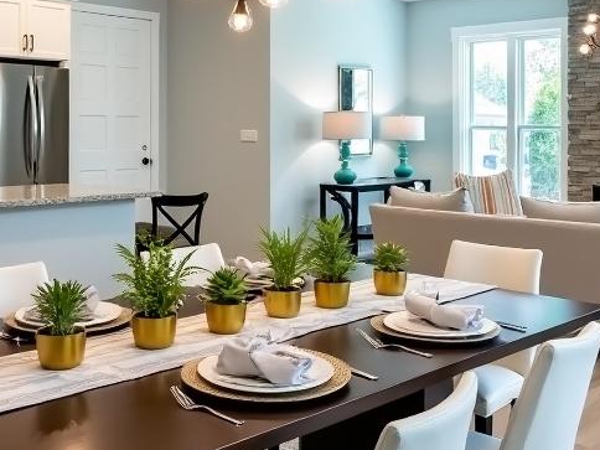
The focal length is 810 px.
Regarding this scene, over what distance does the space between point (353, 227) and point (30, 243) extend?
13.5 ft

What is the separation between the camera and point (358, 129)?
730 cm

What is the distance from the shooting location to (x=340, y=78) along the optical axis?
7.75 m

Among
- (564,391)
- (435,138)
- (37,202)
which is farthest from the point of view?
(435,138)

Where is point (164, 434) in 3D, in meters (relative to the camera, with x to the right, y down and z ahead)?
(-0.24, 0.37, 1.46)

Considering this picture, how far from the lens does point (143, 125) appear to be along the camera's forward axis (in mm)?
7279

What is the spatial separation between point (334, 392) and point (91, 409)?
48 cm

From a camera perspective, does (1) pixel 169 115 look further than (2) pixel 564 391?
Yes

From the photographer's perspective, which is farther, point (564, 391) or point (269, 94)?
point (269, 94)

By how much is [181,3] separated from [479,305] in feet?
18.2

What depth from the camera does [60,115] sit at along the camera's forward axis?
5997mm

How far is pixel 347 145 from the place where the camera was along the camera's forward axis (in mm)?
7731

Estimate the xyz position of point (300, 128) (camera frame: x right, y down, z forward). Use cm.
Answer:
(0, -88, 734)

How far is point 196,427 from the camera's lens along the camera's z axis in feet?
4.91

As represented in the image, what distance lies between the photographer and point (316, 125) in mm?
7537

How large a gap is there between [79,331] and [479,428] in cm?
159

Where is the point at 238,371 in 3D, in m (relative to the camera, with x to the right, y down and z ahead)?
(-0.13, 0.30, 1.71)

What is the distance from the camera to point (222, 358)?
5.66 feet

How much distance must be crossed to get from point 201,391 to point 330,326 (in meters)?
0.64

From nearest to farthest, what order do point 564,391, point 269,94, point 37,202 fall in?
1. point 564,391
2. point 37,202
3. point 269,94

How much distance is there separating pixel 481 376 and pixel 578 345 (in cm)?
95

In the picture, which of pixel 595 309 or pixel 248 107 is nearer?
pixel 595 309

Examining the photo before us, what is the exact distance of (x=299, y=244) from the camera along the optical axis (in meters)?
2.25
